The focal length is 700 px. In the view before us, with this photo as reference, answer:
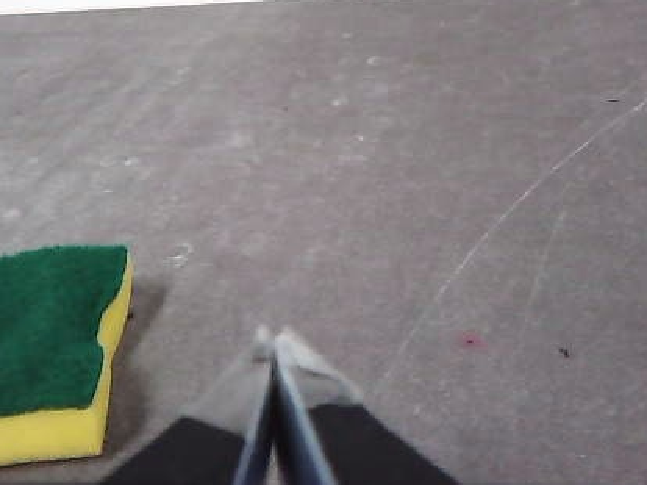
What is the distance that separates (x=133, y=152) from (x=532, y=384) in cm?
31.8

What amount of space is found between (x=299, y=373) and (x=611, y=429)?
0.198 m

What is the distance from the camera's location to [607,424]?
10.70 inches

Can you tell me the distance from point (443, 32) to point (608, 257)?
1.142ft

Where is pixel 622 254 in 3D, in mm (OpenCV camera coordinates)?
(144, 5, 353)

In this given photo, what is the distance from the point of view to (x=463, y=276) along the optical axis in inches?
13.70

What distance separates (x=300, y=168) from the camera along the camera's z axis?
1.481 ft

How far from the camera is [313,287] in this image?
1.146 ft

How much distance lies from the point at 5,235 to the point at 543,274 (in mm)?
303

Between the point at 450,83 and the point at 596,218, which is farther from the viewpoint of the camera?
the point at 450,83

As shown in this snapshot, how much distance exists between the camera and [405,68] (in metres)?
0.574

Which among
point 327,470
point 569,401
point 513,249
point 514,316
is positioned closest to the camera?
point 327,470

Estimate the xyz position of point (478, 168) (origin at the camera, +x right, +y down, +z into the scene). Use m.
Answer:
(0.093, -0.045, 0.431)

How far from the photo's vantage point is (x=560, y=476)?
0.255m

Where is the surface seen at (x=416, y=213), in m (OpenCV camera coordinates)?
(0.052, -0.016, 0.397)

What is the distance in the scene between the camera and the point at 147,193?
17.33 inches

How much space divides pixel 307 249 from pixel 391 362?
0.307 ft

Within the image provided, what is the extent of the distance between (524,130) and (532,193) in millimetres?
78

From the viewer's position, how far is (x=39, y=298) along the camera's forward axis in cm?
30.3

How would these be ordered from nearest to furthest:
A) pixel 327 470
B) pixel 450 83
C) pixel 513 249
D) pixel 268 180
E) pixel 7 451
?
pixel 327 470 → pixel 7 451 → pixel 513 249 → pixel 268 180 → pixel 450 83

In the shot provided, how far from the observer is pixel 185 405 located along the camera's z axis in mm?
291

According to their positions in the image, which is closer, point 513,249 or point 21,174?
point 513,249

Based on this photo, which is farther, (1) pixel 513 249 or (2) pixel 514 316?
(1) pixel 513 249
